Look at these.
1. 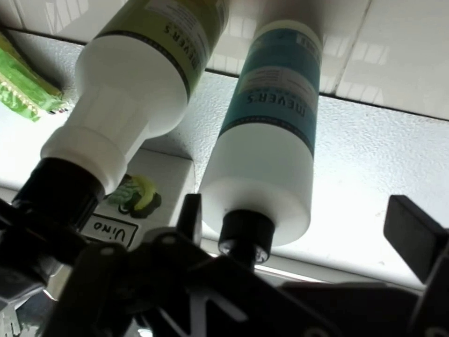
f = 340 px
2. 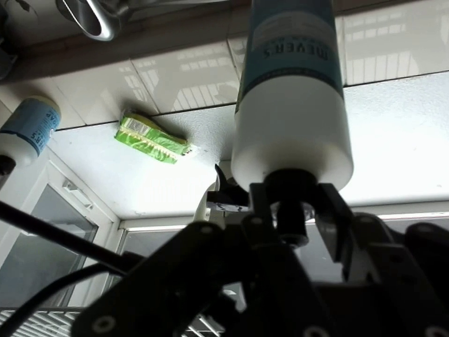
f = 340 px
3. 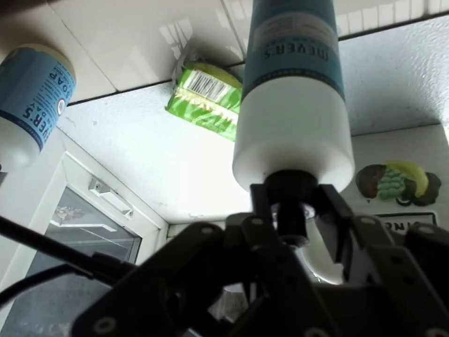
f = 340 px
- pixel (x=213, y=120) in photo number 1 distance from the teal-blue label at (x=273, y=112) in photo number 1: 18.1 centimetres
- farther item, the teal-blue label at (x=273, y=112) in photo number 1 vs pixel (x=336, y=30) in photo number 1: pixel (x=336, y=30) in photo number 1
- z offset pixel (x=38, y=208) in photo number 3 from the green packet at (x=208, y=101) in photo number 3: 6.7 centimetres
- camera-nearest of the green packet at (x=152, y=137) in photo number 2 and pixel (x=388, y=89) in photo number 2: pixel (x=388, y=89) in photo number 2
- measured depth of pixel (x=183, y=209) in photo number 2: 82.3 centimetres
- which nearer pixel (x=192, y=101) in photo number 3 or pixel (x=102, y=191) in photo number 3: pixel (x=192, y=101) in photo number 3
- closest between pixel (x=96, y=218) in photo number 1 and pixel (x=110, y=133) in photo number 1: pixel (x=110, y=133) in photo number 1
